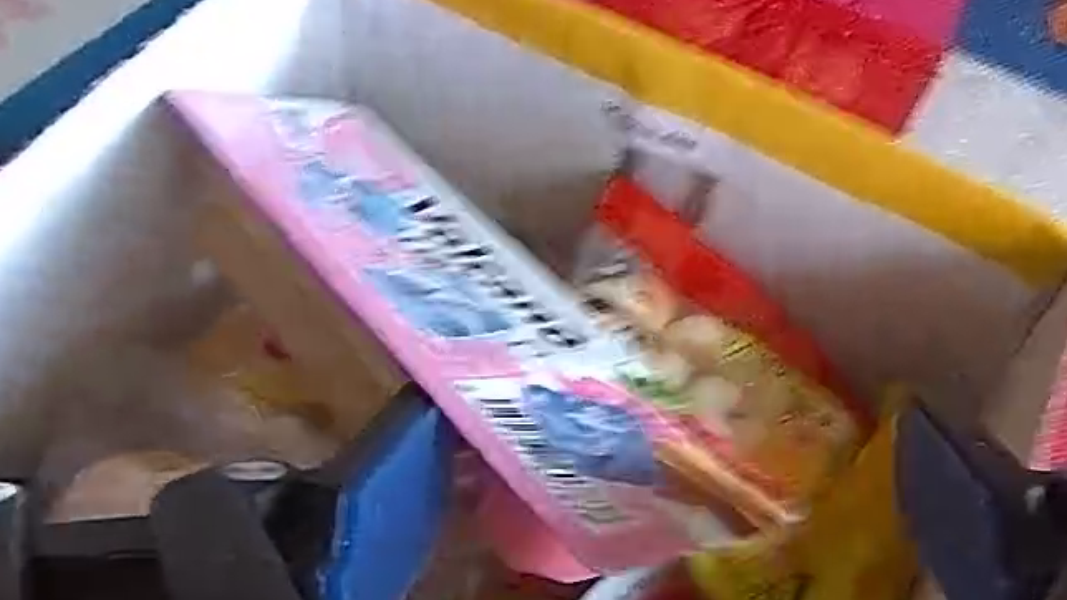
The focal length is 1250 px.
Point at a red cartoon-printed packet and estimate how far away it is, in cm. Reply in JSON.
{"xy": [758, 405], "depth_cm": 20.9}
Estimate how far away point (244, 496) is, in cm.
9.0
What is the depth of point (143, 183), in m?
0.203
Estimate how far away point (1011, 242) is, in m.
0.214
